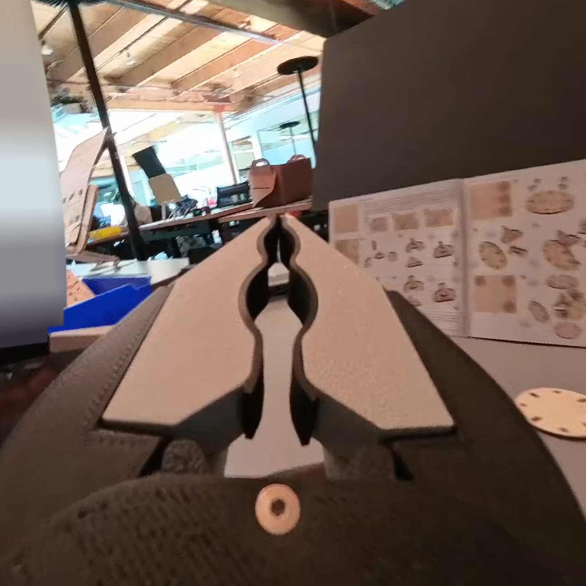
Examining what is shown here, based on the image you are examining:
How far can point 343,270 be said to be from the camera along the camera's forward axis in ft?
0.335

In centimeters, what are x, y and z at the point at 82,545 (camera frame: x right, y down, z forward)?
(-2.6, 3.1, 5.0)

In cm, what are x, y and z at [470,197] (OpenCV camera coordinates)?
(18.9, -10.6, 39.7)

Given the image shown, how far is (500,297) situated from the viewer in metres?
0.382

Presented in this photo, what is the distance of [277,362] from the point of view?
0.432m

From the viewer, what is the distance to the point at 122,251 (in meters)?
4.359

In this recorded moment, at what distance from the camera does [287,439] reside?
30.8cm

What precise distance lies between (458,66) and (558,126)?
0.454ft

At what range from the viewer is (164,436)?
0.215ft

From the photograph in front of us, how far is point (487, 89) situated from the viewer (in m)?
0.405

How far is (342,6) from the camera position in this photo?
4.178m

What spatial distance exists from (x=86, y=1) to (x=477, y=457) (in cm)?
219.1

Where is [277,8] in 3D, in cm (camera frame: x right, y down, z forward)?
(-15.9, -291.1, 347.7)

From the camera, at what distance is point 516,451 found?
6.5cm
